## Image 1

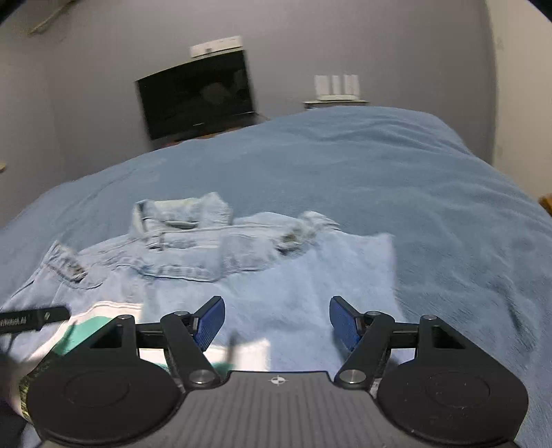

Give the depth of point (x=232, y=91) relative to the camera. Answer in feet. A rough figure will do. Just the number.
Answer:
4
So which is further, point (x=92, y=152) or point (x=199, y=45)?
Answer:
point (x=92, y=152)
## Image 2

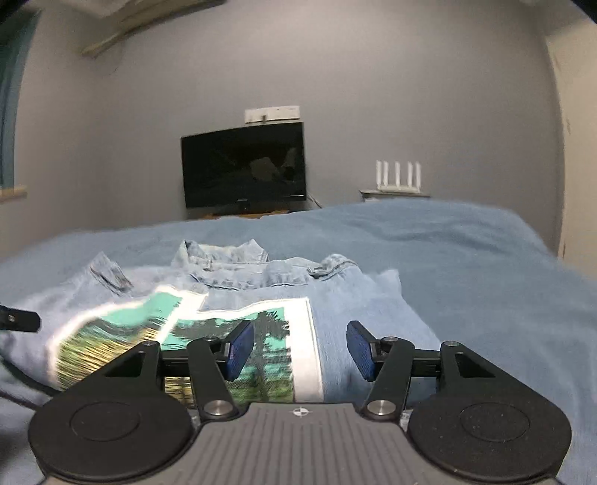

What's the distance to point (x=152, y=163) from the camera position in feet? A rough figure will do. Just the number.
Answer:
5
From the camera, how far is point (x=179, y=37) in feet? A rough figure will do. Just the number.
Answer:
5
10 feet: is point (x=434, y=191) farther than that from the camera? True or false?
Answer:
false
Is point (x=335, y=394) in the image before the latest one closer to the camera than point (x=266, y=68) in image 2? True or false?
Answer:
true
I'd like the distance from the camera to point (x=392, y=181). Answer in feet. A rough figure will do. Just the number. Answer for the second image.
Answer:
5
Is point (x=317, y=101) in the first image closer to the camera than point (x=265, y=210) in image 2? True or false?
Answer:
true
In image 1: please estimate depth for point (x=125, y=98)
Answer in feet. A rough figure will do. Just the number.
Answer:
4
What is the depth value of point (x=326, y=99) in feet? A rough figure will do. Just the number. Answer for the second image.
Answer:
5
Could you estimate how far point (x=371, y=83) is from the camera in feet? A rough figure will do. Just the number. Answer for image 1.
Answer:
5
